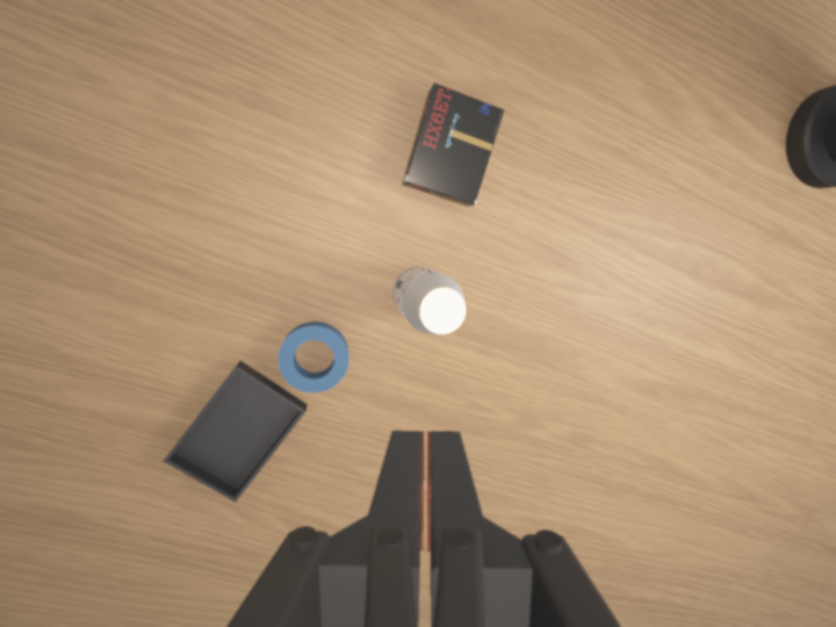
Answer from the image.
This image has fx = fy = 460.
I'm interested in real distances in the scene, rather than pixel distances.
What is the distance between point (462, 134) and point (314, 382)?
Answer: 8.9in.
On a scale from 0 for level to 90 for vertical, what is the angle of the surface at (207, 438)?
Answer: 0 degrees.
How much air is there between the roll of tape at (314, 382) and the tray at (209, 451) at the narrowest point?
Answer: 0.5in.
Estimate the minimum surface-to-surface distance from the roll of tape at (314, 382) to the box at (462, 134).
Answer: 5.1in.
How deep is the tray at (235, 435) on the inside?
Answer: 0.5in.
